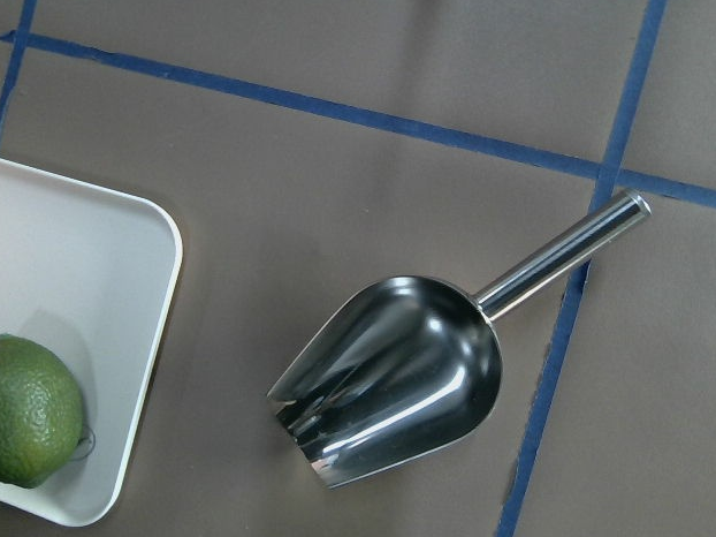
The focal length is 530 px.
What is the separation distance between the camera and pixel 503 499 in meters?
0.322

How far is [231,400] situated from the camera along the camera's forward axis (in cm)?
34.8

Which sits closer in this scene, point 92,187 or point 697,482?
point 697,482

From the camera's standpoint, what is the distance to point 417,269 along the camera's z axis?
1.084 feet

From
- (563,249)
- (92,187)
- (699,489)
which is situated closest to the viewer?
(563,249)

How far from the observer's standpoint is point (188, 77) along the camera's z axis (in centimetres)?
35.2

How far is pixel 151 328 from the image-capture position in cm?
35.2

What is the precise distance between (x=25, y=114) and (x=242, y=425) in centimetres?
26.2

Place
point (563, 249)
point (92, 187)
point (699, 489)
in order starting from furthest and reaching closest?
1. point (92, 187)
2. point (699, 489)
3. point (563, 249)

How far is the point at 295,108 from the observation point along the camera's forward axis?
13.44 inches

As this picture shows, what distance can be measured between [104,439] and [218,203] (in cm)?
17.7

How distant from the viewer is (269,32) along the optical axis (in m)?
0.344

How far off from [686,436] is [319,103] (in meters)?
0.297

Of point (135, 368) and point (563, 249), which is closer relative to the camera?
point (563, 249)

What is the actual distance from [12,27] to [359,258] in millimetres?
296

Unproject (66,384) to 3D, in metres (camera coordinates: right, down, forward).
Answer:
(-0.186, 0.074, 0.341)

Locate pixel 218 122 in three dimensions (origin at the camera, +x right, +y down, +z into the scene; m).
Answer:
(-0.092, -0.095, 0.349)

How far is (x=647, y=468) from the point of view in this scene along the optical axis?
12.18 inches

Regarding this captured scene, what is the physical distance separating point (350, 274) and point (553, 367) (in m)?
0.135

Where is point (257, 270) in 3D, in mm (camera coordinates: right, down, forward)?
(-65, 1, 345)

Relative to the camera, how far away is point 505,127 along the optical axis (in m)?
0.321

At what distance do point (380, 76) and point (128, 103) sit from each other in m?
0.171

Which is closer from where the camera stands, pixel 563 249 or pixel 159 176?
pixel 563 249
